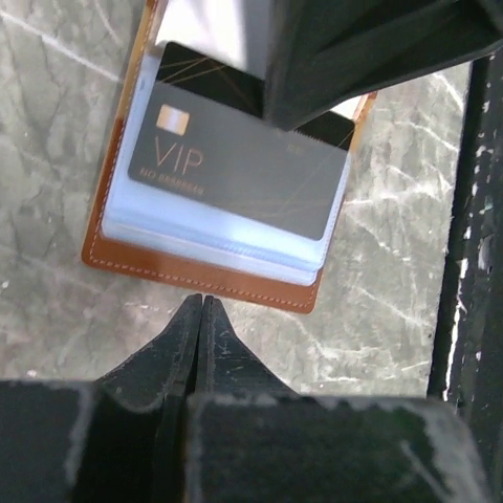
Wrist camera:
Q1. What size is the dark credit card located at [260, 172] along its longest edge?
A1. 0.084 m

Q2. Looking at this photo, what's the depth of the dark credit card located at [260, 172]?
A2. 0.181 m

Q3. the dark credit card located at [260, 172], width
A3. 0.050 m

